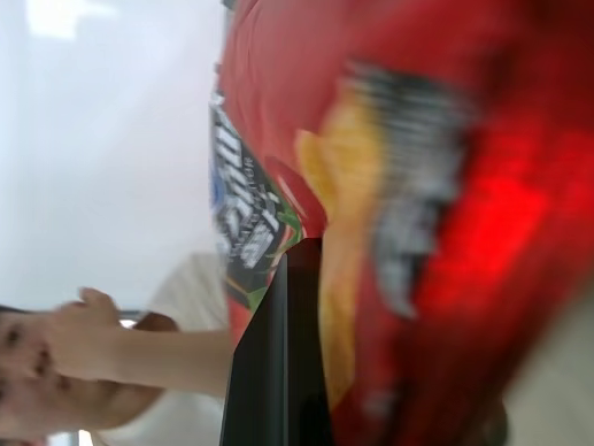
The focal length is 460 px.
### What's the z-distance of the bag located at 419,167 from the camera? Reply in plain English.
8.3 cm, roughly.

### How far does the camera sit from point 229,252? Reply in plain English.
I'd say 15.7 cm.

### From the camera, how far is point 445,394? Reply in plain English.
The depth is 7.0 cm.

### Given 4 cm, is point 499,176 nearer the camera than that? Write 1 for yes and 0 for no.
0

### how far between point 499,176 and the bag located at 419,167
Reply in plain English.
About 1.4 cm apart.

### I'd like the distance from the camera to point 449,312. Reply in plain English.
It's 7.5 cm away.

### I need to know: is point 27,415 nearer the camera than point 480,122 is? Write 1 for yes and 0 for no.
0

### Need depth of point 387,421 from the camera. Reply in plain English.
Looks like 6.8 cm.

